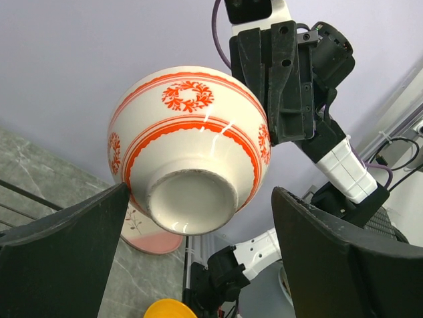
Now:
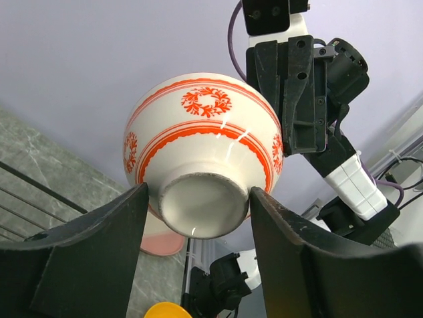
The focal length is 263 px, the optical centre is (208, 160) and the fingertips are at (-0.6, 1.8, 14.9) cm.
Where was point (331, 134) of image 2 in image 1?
[321, 119]
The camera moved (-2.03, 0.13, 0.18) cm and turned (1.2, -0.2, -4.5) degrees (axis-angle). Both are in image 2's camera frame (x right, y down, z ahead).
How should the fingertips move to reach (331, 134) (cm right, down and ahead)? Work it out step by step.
In image 1: (321, 119)
Lens distortion: small
Without the rotation = (321, 119) rotated by (-1.2, 0.2, 4.5) degrees = (324, 134)
Disparity in x = 324 − 331 = -7 px, too small to triangulate
Depth by eye ≈ 33.5 cm
Right of the camera ≈ 15.8 cm
Down from the camera ≈ -3.4 cm
From the fingertips = (right, down, depth) − fingertips = (15.8, -3.4, 33.5) − (-0.6, 1.8, 14.9) = (16.4, -5.2, 18.6) cm
If I closed now, would that point be between the fingertips? no
